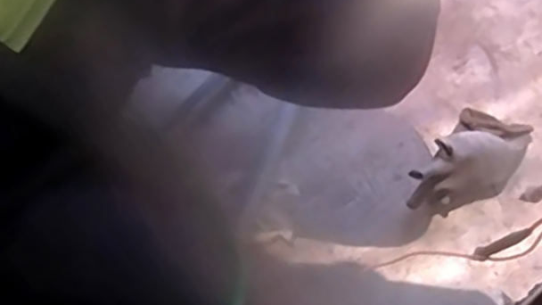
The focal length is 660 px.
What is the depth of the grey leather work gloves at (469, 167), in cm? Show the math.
Endpoints: (488, 113), (413, 209)
Actual size ≈ 13.8 cm
Size in pixels = √((488 - 413)² + (209 - 113)²) = 122 px
Depth = focal length · actual size / size in pixels = 660 · 13.8 / 122 = 74.7 cm
